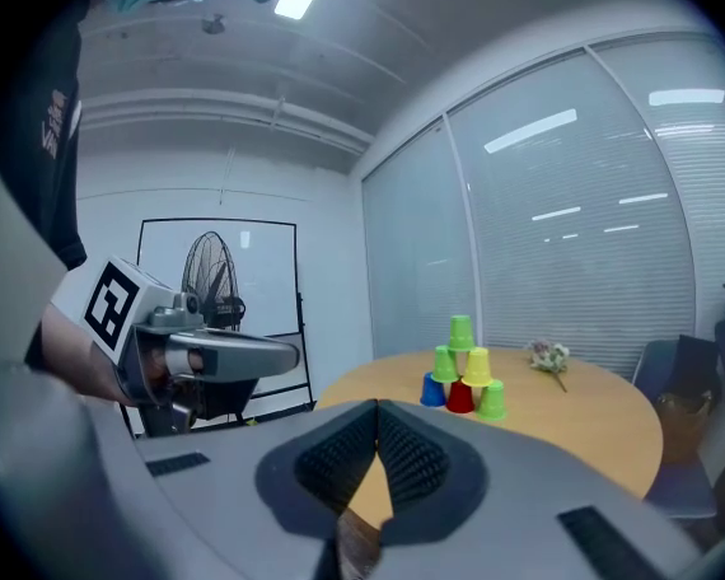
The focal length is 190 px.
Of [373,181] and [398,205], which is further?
[373,181]

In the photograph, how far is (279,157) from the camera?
185.5 cm

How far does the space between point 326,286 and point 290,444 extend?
1.828 metres

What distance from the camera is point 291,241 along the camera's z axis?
1.533m

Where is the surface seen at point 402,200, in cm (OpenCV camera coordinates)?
(32.0, -74.7, 149.6)

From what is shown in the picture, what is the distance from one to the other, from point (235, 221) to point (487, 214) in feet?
5.723

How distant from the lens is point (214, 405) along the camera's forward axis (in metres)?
0.156

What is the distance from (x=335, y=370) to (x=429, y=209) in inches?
63.63

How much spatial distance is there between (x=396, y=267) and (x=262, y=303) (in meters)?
1.089

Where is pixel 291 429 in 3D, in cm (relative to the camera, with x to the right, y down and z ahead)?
(-3.2, 5.9, 6.9)

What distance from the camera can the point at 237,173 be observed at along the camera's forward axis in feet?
5.314

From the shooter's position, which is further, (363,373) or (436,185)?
(436,185)

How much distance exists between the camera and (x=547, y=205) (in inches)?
25.59

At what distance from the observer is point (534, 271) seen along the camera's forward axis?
2.386 ft

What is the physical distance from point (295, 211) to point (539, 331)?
7.134ft

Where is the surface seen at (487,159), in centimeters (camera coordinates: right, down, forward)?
(72.0, -79.5, 88.8)

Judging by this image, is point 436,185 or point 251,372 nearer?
point 251,372

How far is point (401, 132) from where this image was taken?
1.473 meters

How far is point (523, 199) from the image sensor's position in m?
0.752

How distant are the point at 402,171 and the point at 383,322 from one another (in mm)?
1346

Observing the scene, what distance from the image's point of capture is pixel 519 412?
0.308 m

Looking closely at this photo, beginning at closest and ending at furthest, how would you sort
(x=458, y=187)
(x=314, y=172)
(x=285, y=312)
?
(x=458, y=187)
(x=285, y=312)
(x=314, y=172)

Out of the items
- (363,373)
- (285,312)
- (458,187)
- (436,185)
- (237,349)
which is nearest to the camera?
(237,349)
